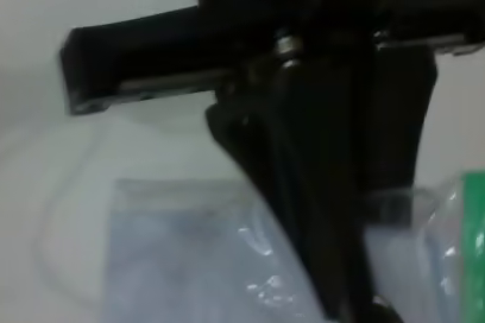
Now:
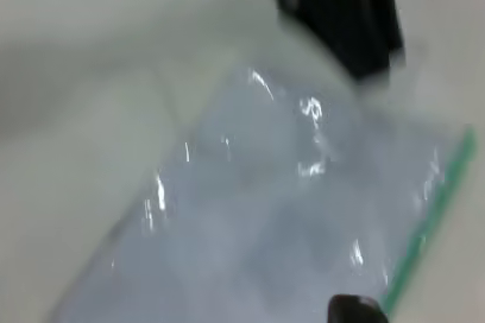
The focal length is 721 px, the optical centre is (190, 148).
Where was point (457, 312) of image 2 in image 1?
out of view
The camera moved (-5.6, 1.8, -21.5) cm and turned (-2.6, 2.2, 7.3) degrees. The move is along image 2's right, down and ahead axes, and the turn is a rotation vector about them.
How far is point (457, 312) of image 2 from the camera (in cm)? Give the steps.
Same point in image 1: out of view, so can't triangulate
Estimated depth ~ 54.0 cm
